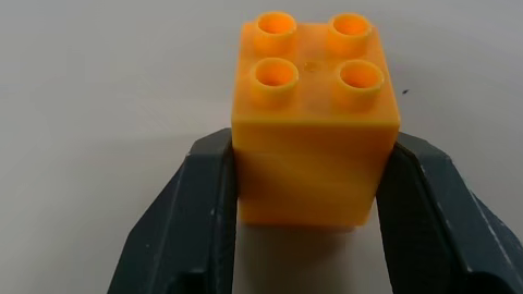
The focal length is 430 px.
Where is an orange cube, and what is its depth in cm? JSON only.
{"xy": [315, 115], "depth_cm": 8.0}
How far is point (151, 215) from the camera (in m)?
0.068
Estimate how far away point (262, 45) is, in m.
0.093
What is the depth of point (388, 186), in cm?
8.8
